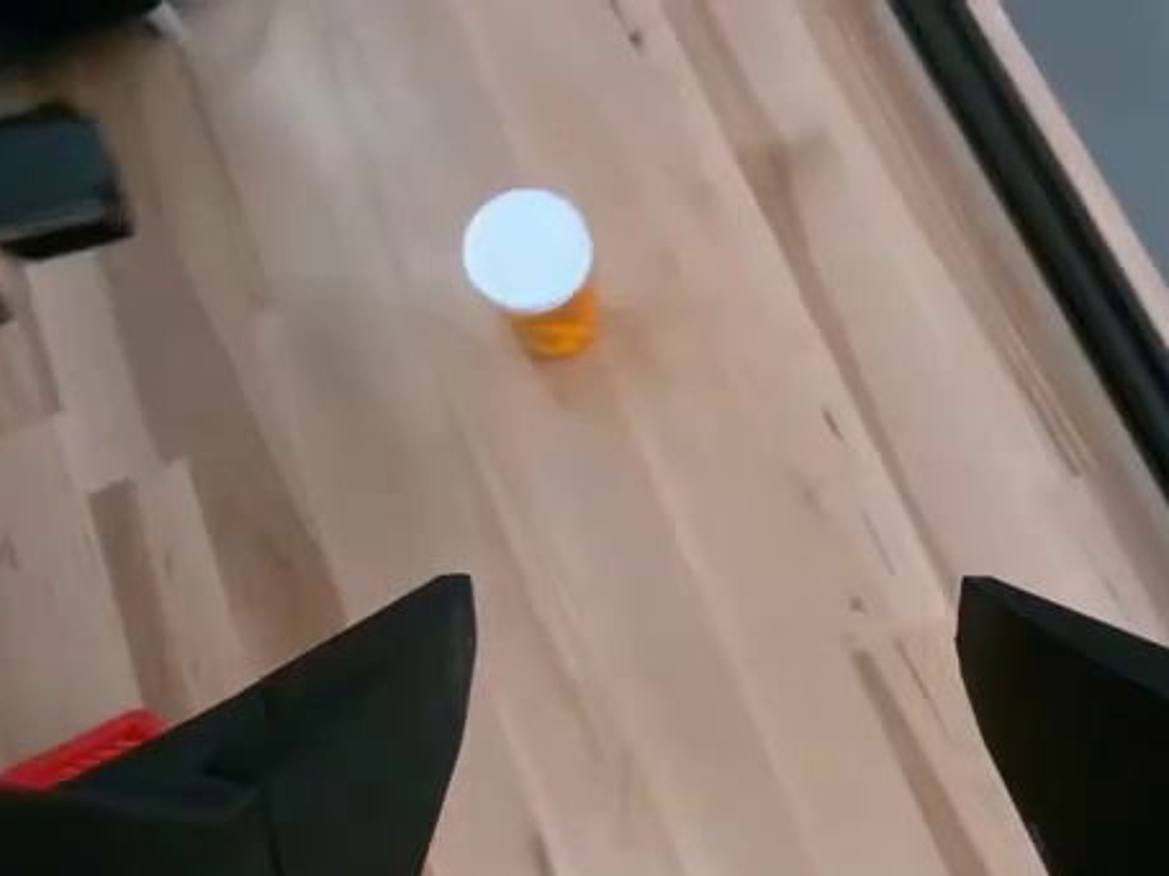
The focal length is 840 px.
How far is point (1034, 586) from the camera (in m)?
0.323
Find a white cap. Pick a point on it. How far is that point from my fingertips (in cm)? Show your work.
Where the fingertips would meet: at (727, 606), depth ≈ 10.9 cm
White cap: at (527, 245), depth ≈ 29.1 cm
Ahead = object depth − fingertip depth = 29.1 − 10.9 = 18.2 cm
Right of the fingertips ≈ -5.2 cm
Down from the fingertips ≈ -9.5 cm
Straight-line distance = √(ahead² + right² + down²) = √(18.2² + (-5.2)² + (-9.5)²) = 21.2 cm
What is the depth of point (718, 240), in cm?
35.9
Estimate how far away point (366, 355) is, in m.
0.356
